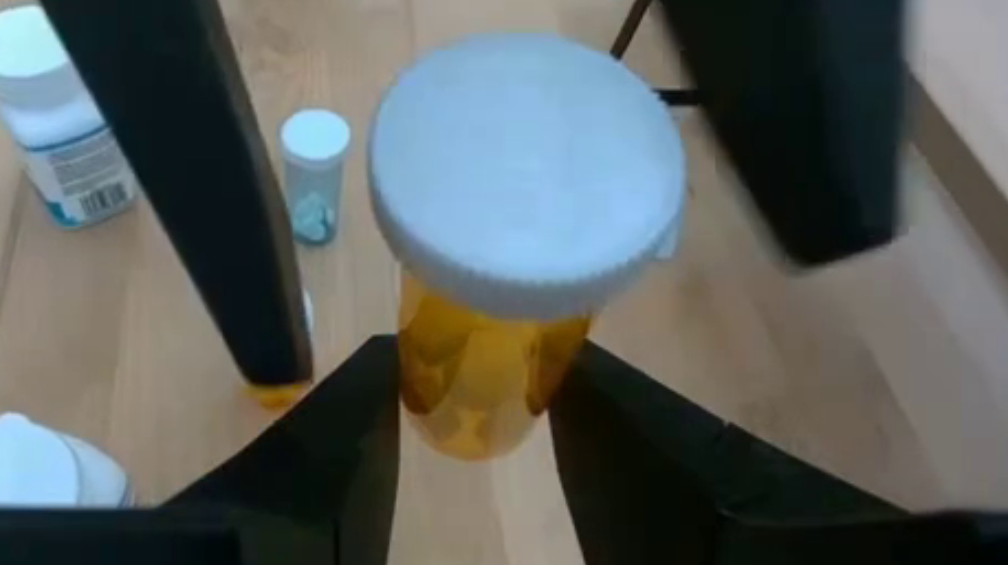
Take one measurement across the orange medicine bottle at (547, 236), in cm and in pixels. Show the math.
Actual size ≈ 2.5 cm
Edges: (399, 260), (679, 216)
Size in pixels = √((679 − 399)² + (260 − 216)²) = 283 px
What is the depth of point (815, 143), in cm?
6.0
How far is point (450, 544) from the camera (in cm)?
25.4
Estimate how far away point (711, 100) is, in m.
0.064
